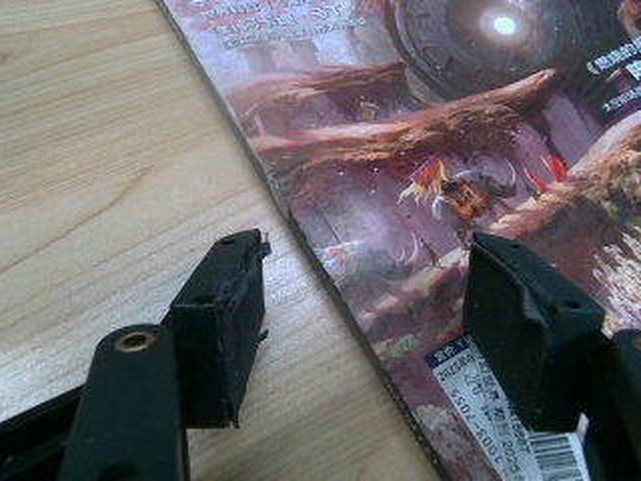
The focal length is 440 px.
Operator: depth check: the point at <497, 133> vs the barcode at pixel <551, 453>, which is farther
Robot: point at <497, 133>
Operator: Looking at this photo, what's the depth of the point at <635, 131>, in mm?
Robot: 158
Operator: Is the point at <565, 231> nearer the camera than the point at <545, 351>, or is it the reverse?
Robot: point at <545, 351>
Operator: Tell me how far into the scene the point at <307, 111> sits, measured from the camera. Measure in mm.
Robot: 141
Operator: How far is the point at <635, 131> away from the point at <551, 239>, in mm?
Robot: 67
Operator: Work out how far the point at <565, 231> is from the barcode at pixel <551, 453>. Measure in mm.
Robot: 73
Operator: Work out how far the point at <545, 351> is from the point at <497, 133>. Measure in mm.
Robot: 102
